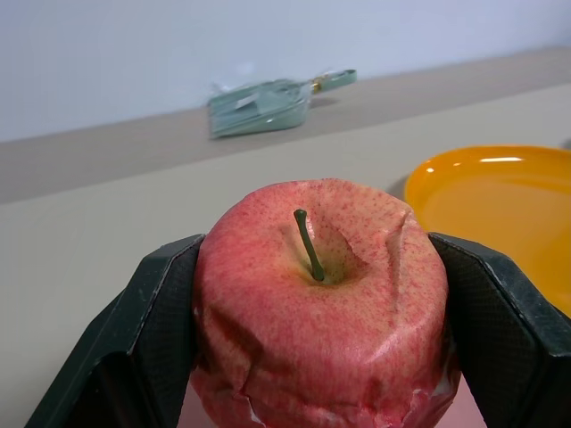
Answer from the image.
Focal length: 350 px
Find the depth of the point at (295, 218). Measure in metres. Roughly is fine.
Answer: 0.09
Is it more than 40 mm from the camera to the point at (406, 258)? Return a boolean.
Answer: true
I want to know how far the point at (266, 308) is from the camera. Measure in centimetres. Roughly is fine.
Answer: 7
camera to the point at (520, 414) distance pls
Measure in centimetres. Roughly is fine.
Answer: 6
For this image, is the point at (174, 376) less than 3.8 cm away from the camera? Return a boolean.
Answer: false
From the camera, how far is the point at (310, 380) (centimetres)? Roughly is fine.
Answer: 6
